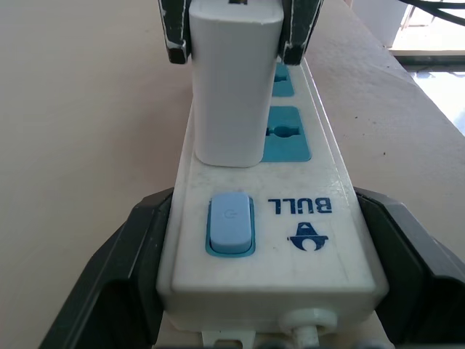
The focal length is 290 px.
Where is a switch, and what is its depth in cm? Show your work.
Position in the image: (229, 223)
Edge pixels: (207, 223), (253, 223)
Size in pixels = 253 - 207 = 46 px
True size: about 1.3 cm
Distance from the camera = focal length * true size / size in pixels = 290 * 1.3 / 46 = 8.2 cm
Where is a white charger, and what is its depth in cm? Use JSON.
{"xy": [235, 80], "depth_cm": 7.9}
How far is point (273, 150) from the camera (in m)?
0.104
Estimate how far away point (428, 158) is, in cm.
14.2
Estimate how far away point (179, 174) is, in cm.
9.8
